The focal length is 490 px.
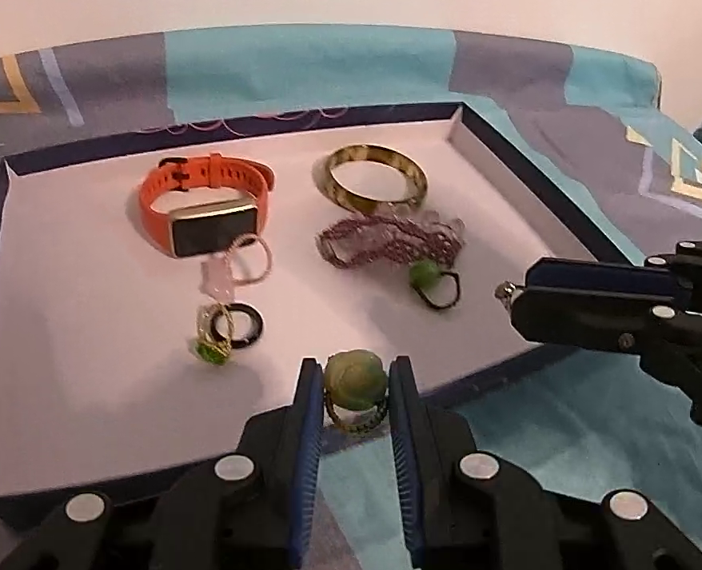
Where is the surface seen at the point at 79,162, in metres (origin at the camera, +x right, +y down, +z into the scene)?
(-0.149, -0.064, 0.234)

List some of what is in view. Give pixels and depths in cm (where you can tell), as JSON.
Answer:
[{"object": "amber bangle", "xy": [376, 180]}, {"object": "round green bead", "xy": [354, 379], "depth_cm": 12.4}, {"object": "orange watch", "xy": [187, 201]}, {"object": "pink ring", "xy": [244, 264]}, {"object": "purple beaded bracelet", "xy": [388, 241]}]

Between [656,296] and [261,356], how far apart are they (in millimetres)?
147

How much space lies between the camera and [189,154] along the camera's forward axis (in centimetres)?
25.7

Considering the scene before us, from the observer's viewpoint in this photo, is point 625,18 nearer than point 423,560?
No

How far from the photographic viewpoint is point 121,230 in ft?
0.745

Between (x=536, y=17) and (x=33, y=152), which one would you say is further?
(x=536, y=17)

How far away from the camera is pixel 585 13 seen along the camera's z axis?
45.3cm

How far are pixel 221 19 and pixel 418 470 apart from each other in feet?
1.155

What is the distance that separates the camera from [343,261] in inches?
9.28

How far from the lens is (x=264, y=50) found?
0.338m

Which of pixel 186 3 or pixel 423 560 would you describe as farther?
pixel 186 3

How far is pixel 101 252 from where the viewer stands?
216 mm

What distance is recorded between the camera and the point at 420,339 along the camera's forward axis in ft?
0.709

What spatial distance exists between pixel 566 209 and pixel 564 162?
107mm

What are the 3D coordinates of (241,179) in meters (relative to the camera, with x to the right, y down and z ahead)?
(-0.059, -0.056, 0.256)

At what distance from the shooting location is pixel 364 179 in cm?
28.9

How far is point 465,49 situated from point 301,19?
160 mm
